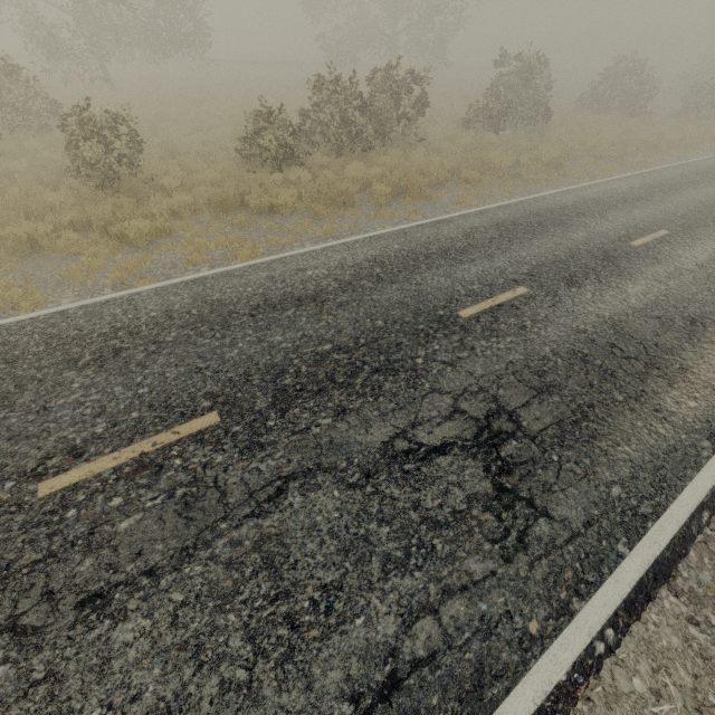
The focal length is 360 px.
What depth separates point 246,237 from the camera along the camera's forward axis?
8289 millimetres

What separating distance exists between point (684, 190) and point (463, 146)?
8.46 metres

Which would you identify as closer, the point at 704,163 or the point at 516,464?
the point at 516,464

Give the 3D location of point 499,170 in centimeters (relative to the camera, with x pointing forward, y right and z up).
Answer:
(1313, 523, 687)

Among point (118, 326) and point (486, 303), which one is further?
point (486, 303)

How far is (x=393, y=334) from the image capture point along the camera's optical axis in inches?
219

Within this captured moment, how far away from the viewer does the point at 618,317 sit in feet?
20.5

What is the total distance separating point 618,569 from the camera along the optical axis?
11.0 feet

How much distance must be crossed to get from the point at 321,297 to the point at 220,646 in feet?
15.9

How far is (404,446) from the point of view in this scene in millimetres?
4098

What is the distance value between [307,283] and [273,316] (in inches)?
47.8

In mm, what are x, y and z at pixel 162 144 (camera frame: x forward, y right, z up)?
(12711, -6931, 7567)

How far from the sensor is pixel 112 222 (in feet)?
27.2

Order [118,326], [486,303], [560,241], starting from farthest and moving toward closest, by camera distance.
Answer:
[560,241]
[486,303]
[118,326]

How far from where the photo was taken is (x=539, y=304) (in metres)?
6.43

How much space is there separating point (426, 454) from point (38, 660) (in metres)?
3.59

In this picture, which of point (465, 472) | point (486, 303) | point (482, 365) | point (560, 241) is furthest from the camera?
point (560, 241)

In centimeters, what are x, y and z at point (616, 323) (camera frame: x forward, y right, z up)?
(613, 444, 58)

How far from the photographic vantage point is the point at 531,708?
2.62 meters

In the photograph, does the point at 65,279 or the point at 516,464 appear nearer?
the point at 516,464

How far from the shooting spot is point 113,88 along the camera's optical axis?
74.6 ft

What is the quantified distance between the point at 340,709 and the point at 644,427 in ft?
15.0
